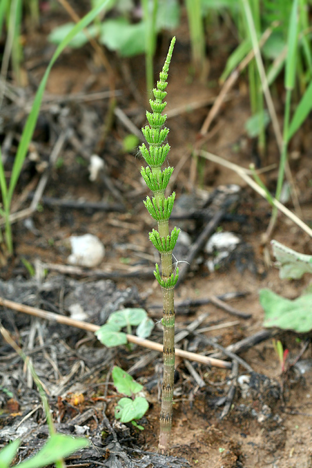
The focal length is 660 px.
how far away is the small white stone at 86,251 from the camera in this shot
Roughly is fine. Spell it out. Answer: fifty-two centimetres
What's the distance from my viewpoint to the small green seedling at 131,403? Roughly is fine. Spell it out. Answer: thirty-eight centimetres
What's the distance to the bare lower stem at 167,370 from the camera position? Roughly is fine. Spell it out. Answer: thirty-six centimetres
